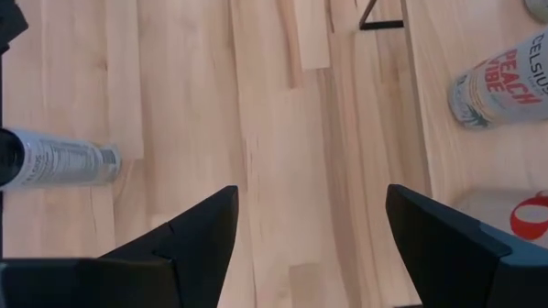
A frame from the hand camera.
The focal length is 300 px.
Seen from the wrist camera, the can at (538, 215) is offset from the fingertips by one hundred forty millimetres right.
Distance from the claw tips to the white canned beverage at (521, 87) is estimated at one hundred seventy-three millimetres.
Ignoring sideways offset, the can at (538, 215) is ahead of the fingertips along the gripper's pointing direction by fifty-six millimetres.
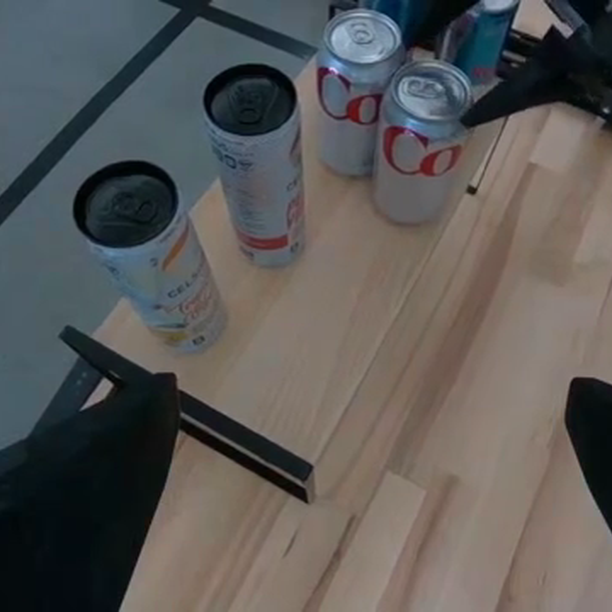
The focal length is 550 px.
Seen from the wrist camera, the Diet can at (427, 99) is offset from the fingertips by forty-nine millimetres right.
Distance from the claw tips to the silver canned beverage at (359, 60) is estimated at three hundred twenty-eight millimetres.
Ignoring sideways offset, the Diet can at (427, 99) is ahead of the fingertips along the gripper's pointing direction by three hundred one millimetres.
